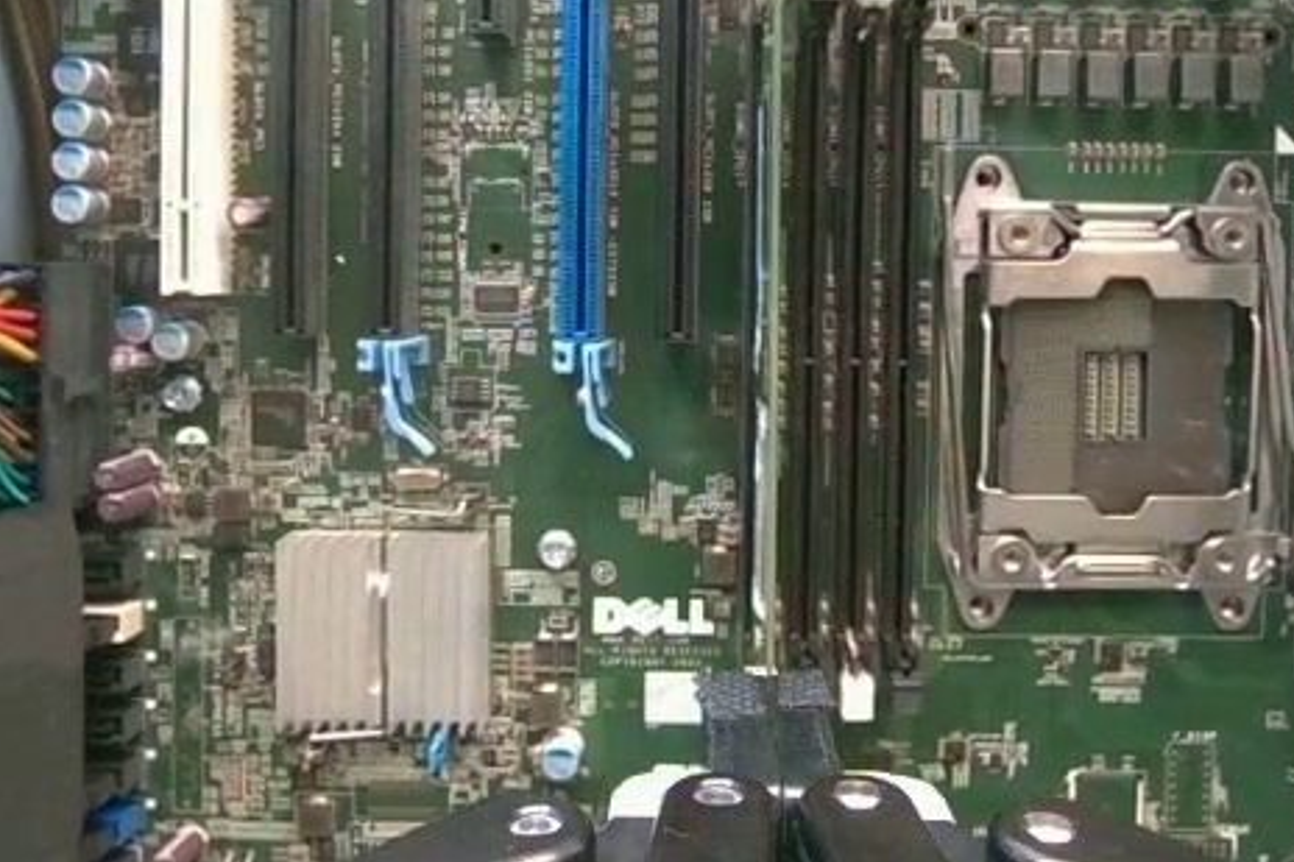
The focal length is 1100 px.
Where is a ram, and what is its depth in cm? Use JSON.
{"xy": [765, 316], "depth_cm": 23.3}
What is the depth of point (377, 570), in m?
0.23
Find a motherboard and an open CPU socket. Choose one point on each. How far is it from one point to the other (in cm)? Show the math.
Motherboard: pixel (520, 174), depth ≈ 24.2 cm
Open CPU socket: pixel (1116, 383), depth ≈ 24.2 cm
Offset in the image plane ≈ 13.9 cm
Depth offset = 24.2 − 24.2 = 0.0 cm
Distance = √(offset in the image plane² + depth offset²) = √(13.9² + 0.0²) = 13.9 cm
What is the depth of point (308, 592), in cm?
23.1
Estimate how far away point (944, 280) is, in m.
0.24
